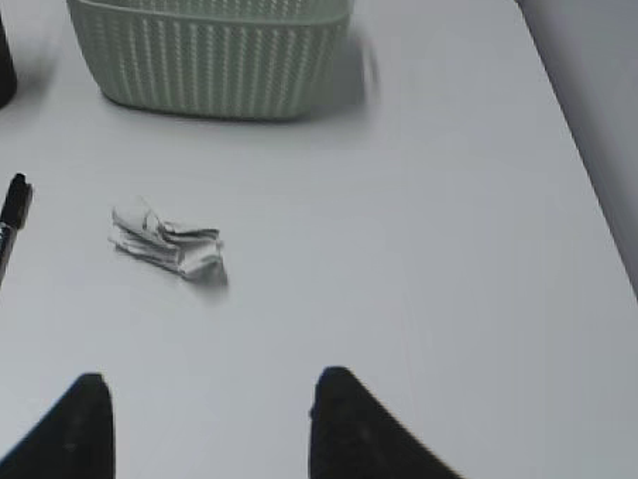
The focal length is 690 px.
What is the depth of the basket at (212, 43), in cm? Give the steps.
True size ≈ 17.6 cm
Opposite edges: (79, 44), (339, 44)
Apparent size = 339 - 79 = 260 px
Distance from the camera = focal length * true size / apparent size = 690 * 17.6 / 260 = 46.7 cm
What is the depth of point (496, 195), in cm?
46.7
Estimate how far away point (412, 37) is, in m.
0.57
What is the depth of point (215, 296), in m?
0.41
